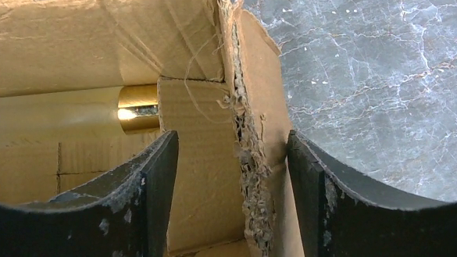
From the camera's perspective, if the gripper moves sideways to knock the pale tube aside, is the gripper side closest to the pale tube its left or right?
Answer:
left
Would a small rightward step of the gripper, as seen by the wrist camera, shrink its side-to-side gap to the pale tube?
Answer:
no
